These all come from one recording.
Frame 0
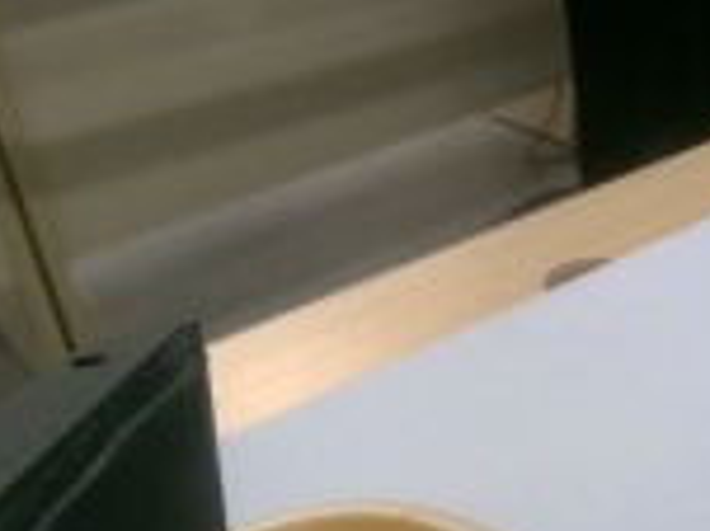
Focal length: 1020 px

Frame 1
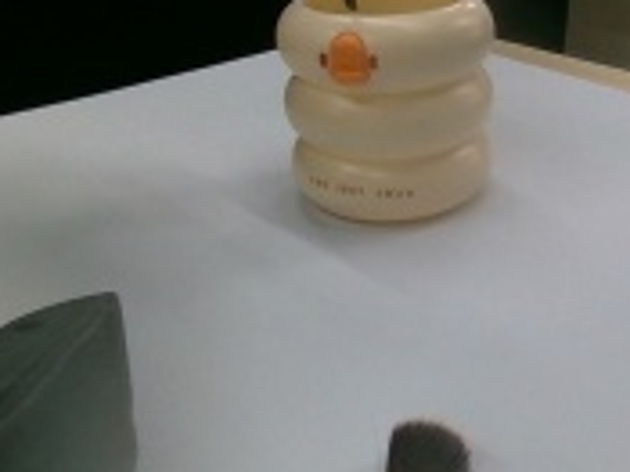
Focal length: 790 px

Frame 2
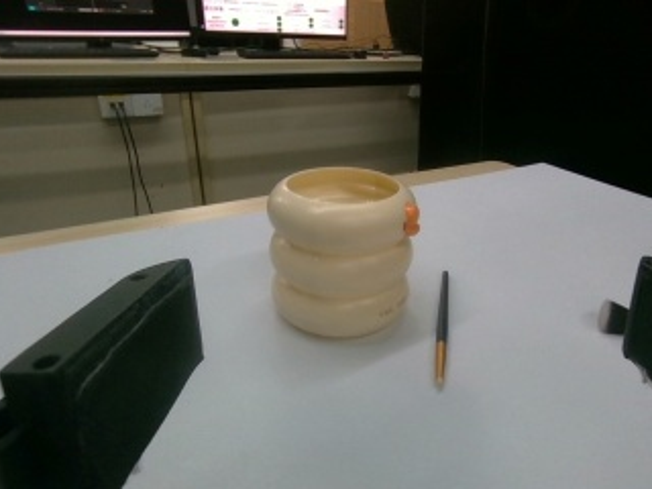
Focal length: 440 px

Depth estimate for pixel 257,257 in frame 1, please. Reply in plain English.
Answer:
Pixel 257,257 in frame 1 sits about 0.37 metres away.
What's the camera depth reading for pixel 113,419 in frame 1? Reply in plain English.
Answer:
Looks like 0.09 metres.
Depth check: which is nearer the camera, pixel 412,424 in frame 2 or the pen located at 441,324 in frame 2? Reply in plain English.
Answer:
Pixel 412,424 in frame 2 is nearer.
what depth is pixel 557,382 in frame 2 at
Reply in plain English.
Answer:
Looks like 0.27 metres.
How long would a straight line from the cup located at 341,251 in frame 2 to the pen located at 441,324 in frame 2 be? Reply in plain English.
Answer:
That's roughly 0.10 metres.
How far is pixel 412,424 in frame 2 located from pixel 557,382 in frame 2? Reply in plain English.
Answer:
approx 0.10 metres
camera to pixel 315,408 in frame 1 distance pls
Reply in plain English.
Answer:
The camera is 0.27 metres from pixel 315,408 in frame 1.
